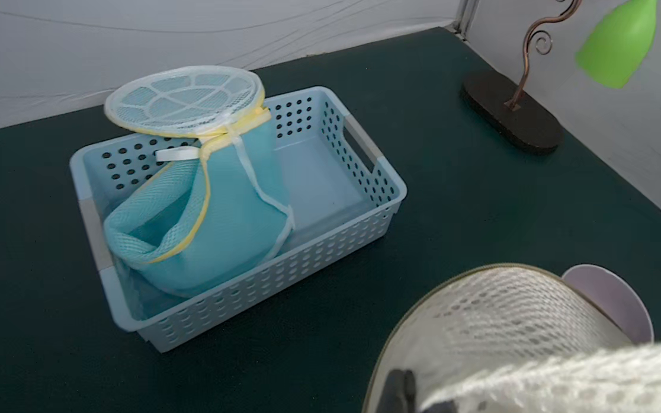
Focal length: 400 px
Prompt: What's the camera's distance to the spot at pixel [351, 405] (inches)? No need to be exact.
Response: approximately 16 in

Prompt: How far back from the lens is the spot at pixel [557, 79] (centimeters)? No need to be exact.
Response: approximately 71 cm

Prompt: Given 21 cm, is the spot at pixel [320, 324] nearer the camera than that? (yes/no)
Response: no

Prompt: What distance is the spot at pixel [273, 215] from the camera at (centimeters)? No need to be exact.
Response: approximately 51 cm

